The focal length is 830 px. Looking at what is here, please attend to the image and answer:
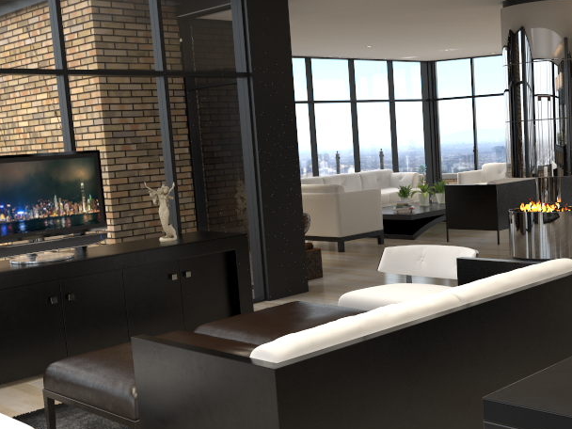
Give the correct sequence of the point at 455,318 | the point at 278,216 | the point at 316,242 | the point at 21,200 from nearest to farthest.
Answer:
the point at 455,318 < the point at 21,200 < the point at 278,216 < the point at 316,242

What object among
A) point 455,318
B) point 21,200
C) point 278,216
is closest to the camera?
point 455,318

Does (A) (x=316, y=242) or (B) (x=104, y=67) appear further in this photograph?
(A) (x=316, y=242)

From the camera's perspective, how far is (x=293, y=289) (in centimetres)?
775

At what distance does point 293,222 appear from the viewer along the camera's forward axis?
25.4ft

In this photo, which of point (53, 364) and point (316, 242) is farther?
point (316, 242)

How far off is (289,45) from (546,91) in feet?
8.91

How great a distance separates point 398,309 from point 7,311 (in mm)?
3207

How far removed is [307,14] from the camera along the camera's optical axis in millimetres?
8876

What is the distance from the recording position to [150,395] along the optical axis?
120 inches

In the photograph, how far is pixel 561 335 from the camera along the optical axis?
3.60 meters

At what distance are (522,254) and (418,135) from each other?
22.3 ft

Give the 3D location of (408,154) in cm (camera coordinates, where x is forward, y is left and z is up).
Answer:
(1505, -224, 109)

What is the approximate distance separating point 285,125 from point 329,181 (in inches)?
221

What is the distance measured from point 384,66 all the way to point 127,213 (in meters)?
8.78

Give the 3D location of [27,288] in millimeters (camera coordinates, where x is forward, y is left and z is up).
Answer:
(5439, 1635, -474)

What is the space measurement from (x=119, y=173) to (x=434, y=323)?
416 centimetres

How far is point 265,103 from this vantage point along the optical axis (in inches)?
295

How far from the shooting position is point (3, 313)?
5336 mm

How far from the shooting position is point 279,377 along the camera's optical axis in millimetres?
2505

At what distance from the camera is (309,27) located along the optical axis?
9911mm

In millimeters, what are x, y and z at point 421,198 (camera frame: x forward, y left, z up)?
(12202, -2000, 245)

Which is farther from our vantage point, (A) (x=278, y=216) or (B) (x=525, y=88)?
(B) (x=525, y=88)
